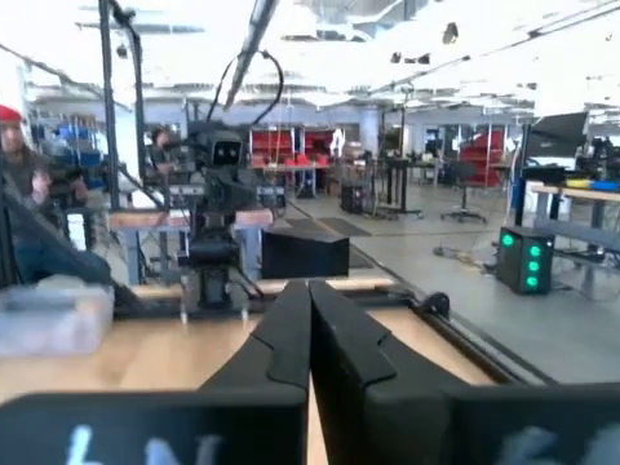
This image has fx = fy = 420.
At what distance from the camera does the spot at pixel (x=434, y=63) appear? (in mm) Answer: Estimated at 5443 millimeters.
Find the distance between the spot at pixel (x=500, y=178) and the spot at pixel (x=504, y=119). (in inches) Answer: It's about 30.6 inches.
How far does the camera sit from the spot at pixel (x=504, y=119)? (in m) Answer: Estimated at 5.682 meters.
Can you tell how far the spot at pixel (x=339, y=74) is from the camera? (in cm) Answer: About 541.0 centimeters.
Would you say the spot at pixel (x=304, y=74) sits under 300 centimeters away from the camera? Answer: nope
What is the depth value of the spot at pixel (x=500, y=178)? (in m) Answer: Around 5.682 meters.
